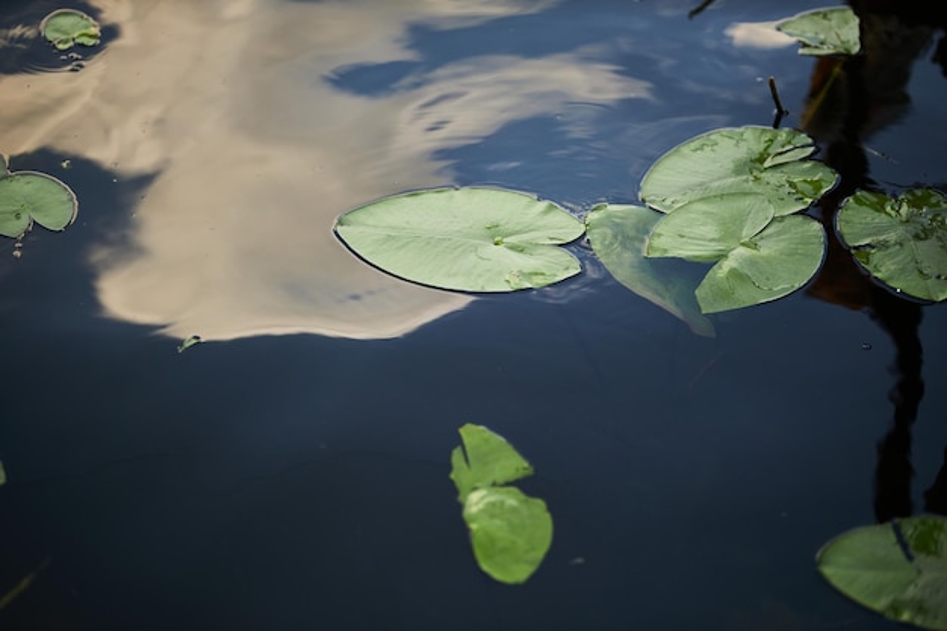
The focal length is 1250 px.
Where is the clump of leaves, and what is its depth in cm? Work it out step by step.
Position in the image: (499, 506)
Opposite edges: (471, 424), (525, 580)
Span in pixels = √((525 − 471)² + (580 − 424)²) = 165 px
True span ≈ 13.1 cm
Distance from the camera = focal length × true span ÷ span in pixels = 1250 × 13.1 ÷ 165 = 99.2 cm
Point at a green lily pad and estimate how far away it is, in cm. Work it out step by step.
Position in the image: (466, 238)
Opposite edges: (336, 229), (581, 235)
Span in pixels = √((581 − 336)² + (235 − 229)²) = 245 px
True span ≈ 22.8 cm
Distance from the camera = focal length × true span ÷ span in pixels = 1250 × 22.8 ÷ 245 = 116.3 cm
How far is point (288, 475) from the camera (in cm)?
103.2
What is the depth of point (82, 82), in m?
1.369
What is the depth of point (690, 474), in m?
1.027
